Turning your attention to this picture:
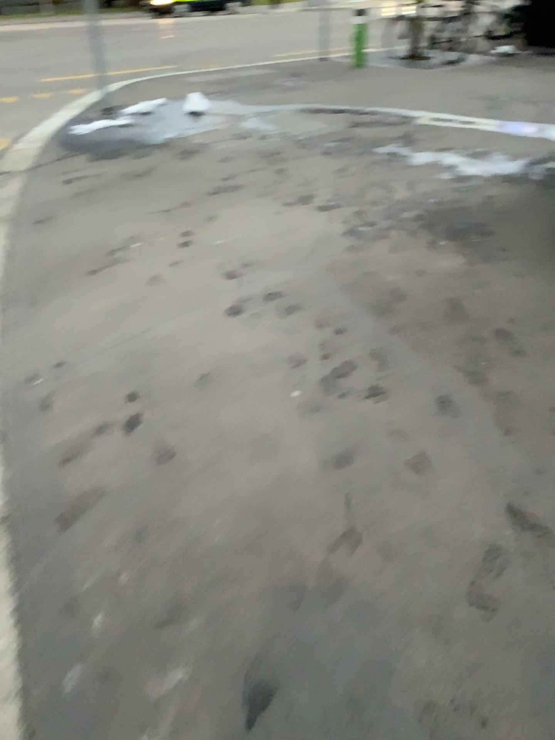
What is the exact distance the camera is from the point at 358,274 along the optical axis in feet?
10.3

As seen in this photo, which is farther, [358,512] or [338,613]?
[358,512]

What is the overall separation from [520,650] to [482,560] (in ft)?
0.84

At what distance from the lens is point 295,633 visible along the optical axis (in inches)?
57.3

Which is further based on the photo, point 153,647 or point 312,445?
point 312,445

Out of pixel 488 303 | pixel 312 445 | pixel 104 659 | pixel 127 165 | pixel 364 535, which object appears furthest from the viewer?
pixel 127 165

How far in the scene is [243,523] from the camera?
1747mm

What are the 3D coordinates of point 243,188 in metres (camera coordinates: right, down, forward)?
(-0.24, -1.25, 4.39)

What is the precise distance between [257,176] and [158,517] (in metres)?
3.42

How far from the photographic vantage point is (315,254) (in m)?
3.36

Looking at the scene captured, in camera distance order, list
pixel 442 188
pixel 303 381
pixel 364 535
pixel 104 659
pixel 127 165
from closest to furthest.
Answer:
pixel 104 659 < pixel 364 535 < pixel 303 381 < pixel 442 188 < pixel 127 165

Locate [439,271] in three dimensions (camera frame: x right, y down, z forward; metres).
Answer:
(0.84, -0.47, 3.16)

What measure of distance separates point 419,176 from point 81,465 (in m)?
3.61

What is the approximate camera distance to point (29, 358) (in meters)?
2.50

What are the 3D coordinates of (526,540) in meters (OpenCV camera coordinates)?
(0.68, 0.49, 1.66)

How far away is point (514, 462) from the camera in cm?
193

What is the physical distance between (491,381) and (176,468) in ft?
4.01

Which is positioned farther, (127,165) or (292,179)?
(127,165)

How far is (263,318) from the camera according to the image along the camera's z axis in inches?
108

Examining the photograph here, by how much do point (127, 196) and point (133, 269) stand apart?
4.04ft

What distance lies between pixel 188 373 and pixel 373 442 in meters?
0.79

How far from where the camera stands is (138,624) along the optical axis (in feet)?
4.86

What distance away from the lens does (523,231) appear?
366cm
